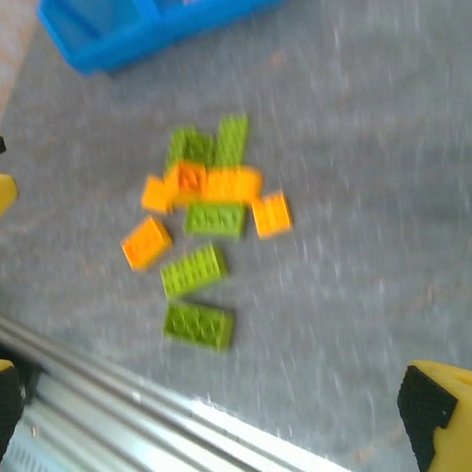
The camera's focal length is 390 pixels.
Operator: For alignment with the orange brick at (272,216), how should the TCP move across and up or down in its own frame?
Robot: 5.9 centimetres right, 6.7 centimetres down
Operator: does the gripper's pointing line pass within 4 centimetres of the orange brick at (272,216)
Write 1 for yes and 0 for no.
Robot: 0
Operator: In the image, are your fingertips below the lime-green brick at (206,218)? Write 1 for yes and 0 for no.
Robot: 1
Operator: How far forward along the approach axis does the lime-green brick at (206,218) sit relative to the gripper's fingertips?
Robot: about 28.5 centimetres
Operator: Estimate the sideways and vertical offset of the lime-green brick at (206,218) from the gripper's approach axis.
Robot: 0.1 centimetres left, 8.4 centimetres down
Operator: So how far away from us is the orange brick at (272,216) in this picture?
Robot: about 34.9 centimetres
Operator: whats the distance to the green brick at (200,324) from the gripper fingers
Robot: about 25.9 centimetres
